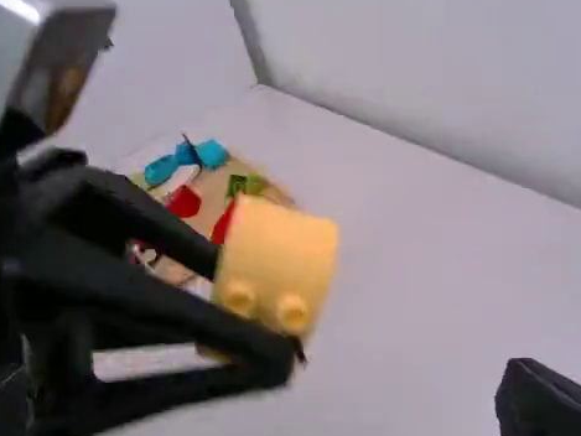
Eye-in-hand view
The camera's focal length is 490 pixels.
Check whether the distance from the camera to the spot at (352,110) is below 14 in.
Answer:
No
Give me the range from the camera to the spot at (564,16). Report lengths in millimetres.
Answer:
396 mm
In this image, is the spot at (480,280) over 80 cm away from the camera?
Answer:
No
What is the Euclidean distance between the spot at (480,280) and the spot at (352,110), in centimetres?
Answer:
39.5 cm
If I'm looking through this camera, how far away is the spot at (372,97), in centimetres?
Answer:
67.9 cm
